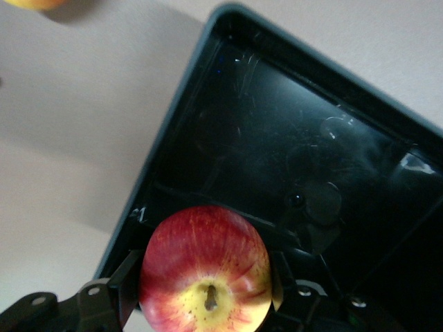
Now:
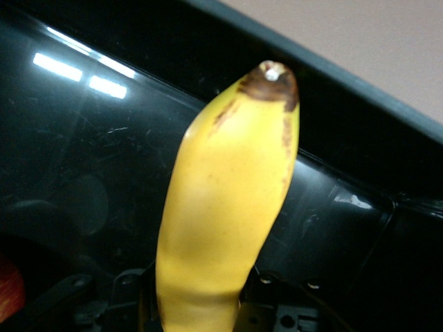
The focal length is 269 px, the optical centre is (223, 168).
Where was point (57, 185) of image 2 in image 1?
[273, 159]
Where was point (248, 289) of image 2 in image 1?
on the gripper
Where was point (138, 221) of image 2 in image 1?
[316, 180]
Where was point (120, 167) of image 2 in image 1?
[312, 151]
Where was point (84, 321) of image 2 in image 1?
on the gripper
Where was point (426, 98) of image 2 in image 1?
out of view
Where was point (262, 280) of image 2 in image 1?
on the gripper
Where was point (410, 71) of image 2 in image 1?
out of view
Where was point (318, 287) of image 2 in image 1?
on the gripper
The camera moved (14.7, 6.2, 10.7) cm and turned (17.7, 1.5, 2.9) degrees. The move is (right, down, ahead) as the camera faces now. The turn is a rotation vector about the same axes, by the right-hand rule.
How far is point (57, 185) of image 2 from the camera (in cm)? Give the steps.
In image 1: (273, 159)
Lens distortion: small
Without the rotation = (273, 159) rotated by (-17.7, -1.5, -2.9) degrees = (269, 241)
Disparity in x = 269 − 57 = 212 px
Pixels from centre = 269 − 223 = 46 px
Depth = (focal length × move right − pixels from centre × move ahead) ÷ disparity = (269 × 14.7 − 46 × 10.7) ÷ 212 = (3954.3 − 492.2) ÷ 212 = 3462.1 ÷ 212 = 16.3 cm
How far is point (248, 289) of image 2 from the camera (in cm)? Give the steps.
In image 1: it moves with the camera, so can't triangulate
Depth ≈ 11.4 cm
